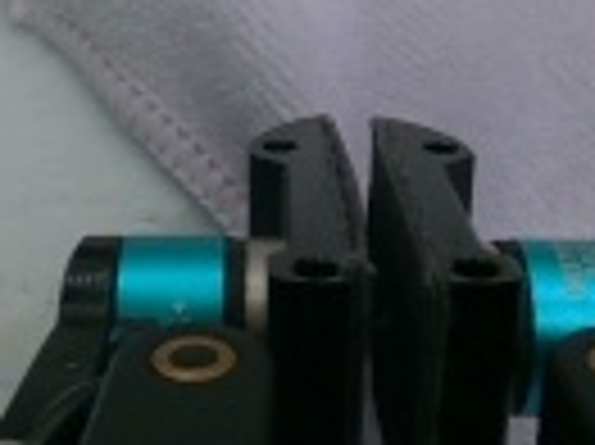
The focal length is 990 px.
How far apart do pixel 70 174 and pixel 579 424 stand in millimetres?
72

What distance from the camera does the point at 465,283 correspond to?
0.08 metres

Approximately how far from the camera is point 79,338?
0.08 m

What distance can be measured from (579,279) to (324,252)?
2.1 centimetres

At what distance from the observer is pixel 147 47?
0.12 m

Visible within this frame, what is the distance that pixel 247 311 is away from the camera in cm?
8.2

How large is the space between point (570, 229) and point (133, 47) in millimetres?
58

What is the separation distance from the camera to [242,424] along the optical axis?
0.07 meters

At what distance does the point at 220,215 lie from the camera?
0.321 feet

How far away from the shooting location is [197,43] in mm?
112

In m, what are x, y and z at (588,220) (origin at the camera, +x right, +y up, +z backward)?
(0.034, 0.000, -0.116)

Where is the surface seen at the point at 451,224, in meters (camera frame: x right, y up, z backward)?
(0.013, 0.000, -0.084)

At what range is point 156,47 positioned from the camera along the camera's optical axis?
12.4 centimetres

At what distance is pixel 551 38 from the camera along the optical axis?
0.12 metres

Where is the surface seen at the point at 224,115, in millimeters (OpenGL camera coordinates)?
(-8, 11, -102)
